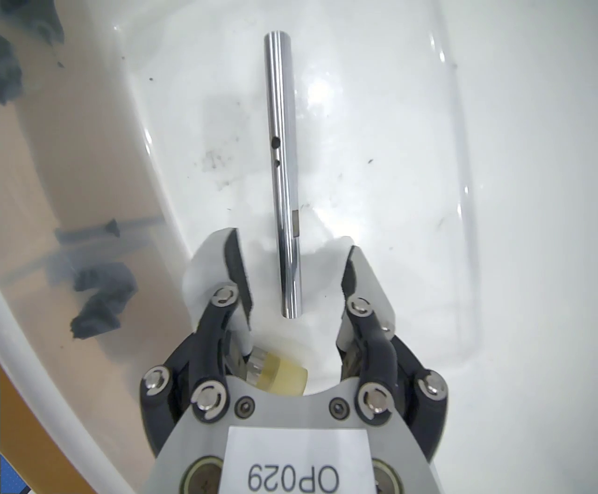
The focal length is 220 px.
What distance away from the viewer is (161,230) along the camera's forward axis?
0.135 metres

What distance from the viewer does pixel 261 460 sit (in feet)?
0.161

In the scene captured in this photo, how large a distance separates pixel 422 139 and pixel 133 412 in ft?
0.635

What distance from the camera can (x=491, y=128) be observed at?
0.366 feet

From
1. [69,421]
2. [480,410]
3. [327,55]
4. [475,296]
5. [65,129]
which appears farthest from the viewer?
[480,410]

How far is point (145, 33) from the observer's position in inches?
4.60

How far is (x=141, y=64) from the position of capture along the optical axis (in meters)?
0.121

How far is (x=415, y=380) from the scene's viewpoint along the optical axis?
0.070m

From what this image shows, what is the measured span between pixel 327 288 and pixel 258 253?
50mm

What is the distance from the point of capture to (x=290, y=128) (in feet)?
0.365

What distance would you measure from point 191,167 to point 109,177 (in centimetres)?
4.3

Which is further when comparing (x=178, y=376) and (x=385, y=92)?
(x=385, y=92)

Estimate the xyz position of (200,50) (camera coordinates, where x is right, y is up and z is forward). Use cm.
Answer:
(-4.9, 11.1, 11.7)

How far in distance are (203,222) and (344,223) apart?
87 mm

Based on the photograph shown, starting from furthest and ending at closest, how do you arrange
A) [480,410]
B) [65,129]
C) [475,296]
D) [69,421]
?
[480,410] → [475,296] → [65,129] → [69,421]

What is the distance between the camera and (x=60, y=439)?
0.065m

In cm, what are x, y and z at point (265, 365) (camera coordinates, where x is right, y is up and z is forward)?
(-1.7, -7.9, 15.3)

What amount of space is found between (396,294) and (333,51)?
0.463 feet

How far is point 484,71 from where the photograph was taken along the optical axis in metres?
0.105

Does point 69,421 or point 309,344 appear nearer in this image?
point 69,421

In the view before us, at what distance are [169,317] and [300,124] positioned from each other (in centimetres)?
13.0

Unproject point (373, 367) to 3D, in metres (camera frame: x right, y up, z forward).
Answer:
(0.026, -0.036, 0.068)

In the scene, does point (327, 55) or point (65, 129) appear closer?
point (65, 129)
